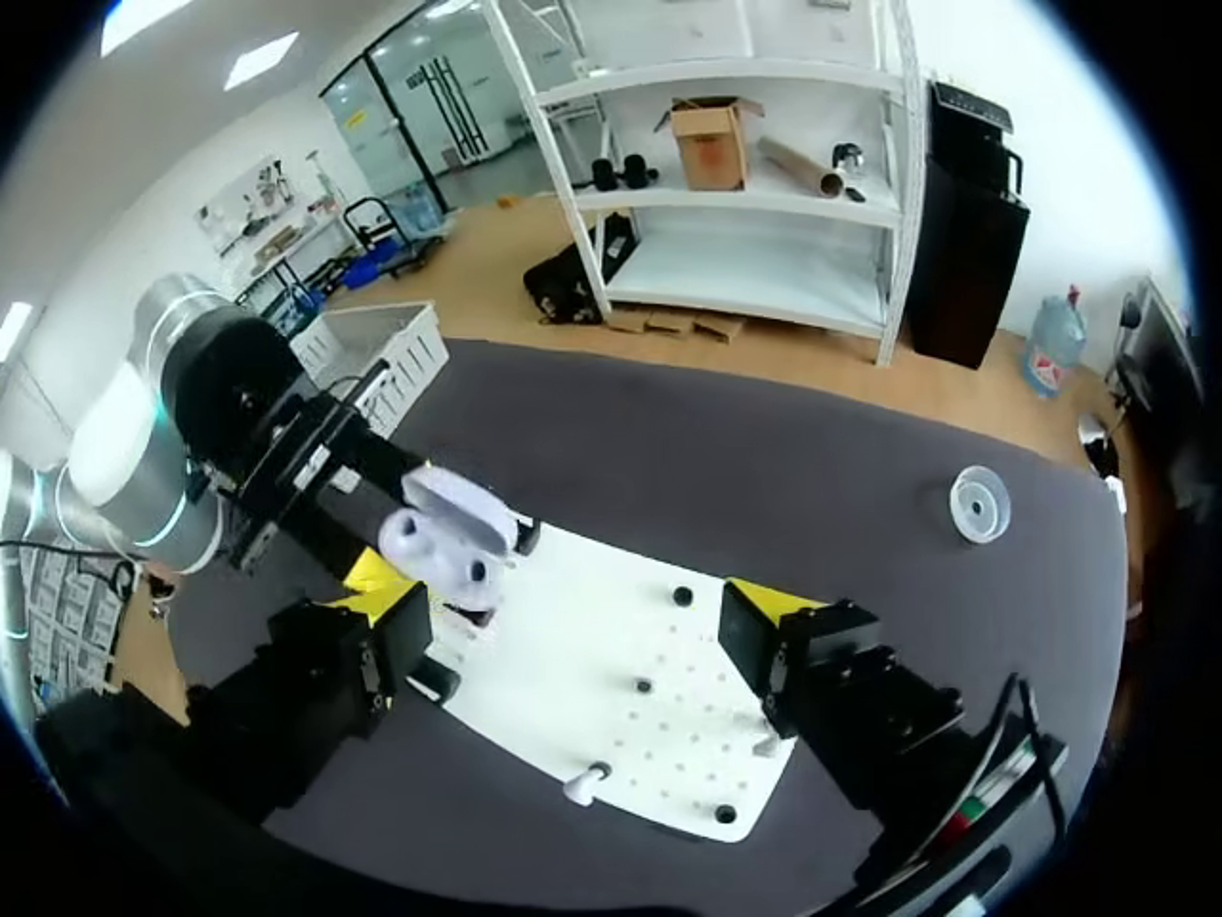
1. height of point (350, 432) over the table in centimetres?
About 15.8 centimeters
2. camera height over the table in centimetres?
About 25.9 centimeters
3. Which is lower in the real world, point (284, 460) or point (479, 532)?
Point (479, 532)
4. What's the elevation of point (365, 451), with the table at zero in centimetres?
About 14.9 centimeters
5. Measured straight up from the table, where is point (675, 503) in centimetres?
About 0.0 centimeters
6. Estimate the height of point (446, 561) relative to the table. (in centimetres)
About 14.4 centimeters
